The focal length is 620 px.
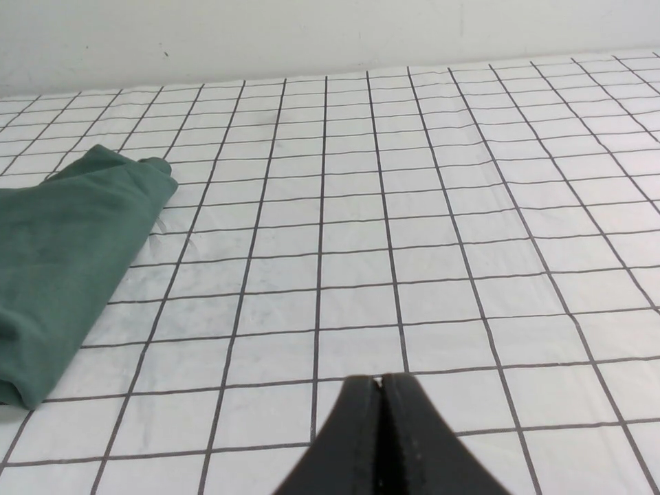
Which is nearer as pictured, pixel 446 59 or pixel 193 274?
pixel 193 274

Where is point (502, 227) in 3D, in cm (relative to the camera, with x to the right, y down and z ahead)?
(12.3, -1.5, 44.2)

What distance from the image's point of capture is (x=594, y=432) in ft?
0.95

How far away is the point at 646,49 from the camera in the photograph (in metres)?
0.74

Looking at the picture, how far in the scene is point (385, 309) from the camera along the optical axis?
375 mm

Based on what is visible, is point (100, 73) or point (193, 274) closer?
point (193, 274)

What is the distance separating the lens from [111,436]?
0.31 meters

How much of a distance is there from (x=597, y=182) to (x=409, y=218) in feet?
0.51

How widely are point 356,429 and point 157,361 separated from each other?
28.4cm

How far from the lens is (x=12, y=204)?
443 millimetres

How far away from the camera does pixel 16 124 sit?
675 mm

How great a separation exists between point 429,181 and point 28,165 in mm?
366

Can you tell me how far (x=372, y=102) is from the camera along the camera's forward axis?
2.173 ft

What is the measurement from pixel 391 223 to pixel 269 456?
21.4 cm

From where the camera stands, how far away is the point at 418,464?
0.268 feet

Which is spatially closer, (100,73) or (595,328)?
(595,328)

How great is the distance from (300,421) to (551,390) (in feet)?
0.42

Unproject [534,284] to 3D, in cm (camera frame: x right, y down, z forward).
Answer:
(12.8, 2.3, 38.5)

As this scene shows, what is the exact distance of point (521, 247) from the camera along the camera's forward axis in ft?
1.38

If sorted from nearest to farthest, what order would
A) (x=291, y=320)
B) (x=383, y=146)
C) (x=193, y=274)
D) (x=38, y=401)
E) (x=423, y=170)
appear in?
(x=38, y=401) < (x=291, y=320) < (x=193, y=274) < (x=423, y=170) < (x=383, y=146)

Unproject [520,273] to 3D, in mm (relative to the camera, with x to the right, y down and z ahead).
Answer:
(123, 17, 396)

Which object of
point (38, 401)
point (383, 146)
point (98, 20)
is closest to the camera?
point (38, 401)

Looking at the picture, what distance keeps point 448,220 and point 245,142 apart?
0.760ft
